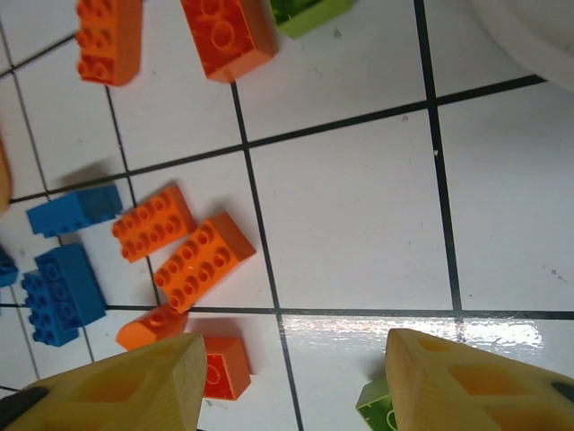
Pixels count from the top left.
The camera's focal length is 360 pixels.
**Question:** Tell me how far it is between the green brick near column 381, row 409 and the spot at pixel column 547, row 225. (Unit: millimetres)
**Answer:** 117 mm

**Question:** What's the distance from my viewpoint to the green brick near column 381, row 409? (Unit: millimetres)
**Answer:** 181 mm

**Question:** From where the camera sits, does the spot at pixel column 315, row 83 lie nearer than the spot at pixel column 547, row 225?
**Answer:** no

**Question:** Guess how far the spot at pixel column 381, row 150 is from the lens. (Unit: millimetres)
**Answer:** 170 mm

